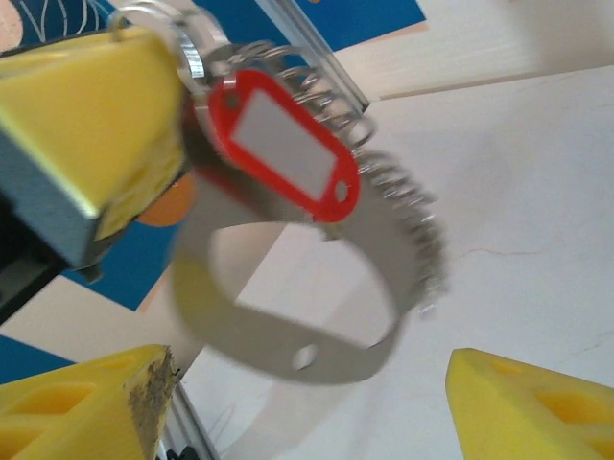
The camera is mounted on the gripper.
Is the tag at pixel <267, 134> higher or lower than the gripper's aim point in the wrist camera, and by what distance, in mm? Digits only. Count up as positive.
53
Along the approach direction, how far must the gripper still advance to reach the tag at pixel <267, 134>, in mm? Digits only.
17
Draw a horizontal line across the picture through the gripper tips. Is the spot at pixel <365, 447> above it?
no
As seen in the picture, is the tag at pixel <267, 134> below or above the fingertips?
above
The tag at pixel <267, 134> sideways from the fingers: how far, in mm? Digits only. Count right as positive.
-10
